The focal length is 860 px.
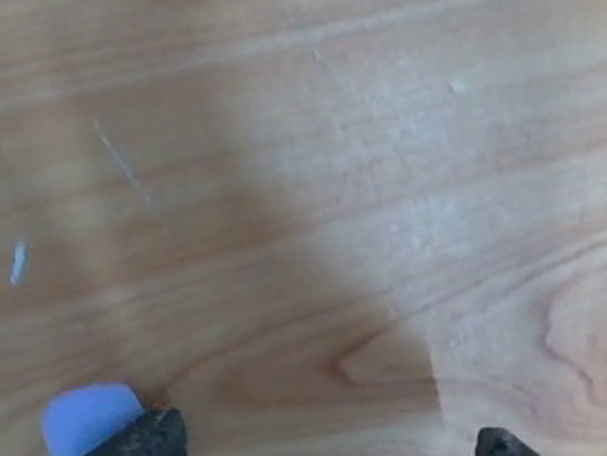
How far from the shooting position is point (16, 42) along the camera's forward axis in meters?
0.130

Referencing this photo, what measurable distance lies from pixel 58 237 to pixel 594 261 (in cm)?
9.6

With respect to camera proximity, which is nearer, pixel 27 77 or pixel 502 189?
pixel 27 77

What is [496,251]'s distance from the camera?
0.154 metres

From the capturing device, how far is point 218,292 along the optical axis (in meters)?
0.145

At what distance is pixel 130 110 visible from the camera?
0.136 meters

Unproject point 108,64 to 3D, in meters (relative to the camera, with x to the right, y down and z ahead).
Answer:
(-0.029, -0.024, 0.133)

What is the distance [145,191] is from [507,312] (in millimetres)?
69

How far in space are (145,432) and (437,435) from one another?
59mm

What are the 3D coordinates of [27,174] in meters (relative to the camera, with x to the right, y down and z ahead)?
(-0.043, -0.008, 0.135)

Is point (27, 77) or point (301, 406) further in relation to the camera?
point (301, 406)

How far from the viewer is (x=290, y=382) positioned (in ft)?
0.498

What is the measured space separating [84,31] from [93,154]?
0.71 inches

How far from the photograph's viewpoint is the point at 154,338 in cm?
14.5

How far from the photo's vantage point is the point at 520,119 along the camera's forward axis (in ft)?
0.489

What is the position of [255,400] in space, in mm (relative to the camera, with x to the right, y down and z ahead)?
(-9, 31, 151)

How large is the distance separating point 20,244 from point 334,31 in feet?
0.196

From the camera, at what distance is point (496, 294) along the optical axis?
156 millimetres

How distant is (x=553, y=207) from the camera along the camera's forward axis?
15.4cm

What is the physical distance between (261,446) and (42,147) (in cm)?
6.4
